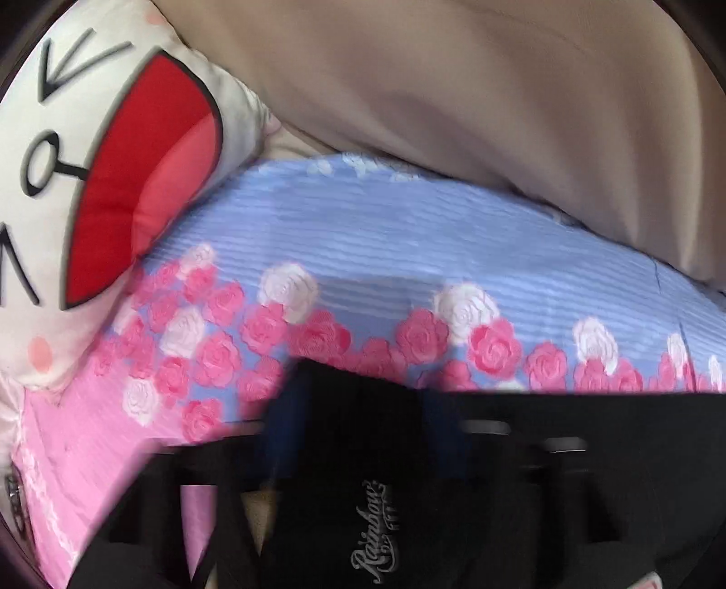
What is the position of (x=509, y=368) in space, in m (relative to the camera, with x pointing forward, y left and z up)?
(0.132, -0.077, -0.034)

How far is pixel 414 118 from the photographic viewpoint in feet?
0.490

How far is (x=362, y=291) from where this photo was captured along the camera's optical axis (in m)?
0.162

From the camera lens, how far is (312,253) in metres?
0.178

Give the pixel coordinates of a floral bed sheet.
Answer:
[363, 254]

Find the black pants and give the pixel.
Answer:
(590, 435)

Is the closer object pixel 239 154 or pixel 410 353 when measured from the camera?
pixel 410 353

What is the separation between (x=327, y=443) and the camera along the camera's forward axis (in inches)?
4.02

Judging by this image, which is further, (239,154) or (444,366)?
(239,154)

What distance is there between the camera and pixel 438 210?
18.4 centimetres

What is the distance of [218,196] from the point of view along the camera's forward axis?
8.56 inches

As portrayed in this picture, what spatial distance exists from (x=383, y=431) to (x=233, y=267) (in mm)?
145

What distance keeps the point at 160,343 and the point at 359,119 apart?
20.8 centimetres

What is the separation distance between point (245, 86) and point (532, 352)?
27.7cm

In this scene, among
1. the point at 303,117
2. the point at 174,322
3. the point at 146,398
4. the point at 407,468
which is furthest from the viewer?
the point at 303,117

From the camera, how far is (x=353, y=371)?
0.458 feet

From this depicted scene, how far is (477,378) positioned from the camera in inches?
5.20

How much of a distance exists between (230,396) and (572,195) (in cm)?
25.5

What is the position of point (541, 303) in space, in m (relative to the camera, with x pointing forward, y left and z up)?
(0.148, -0.109, 0.001)
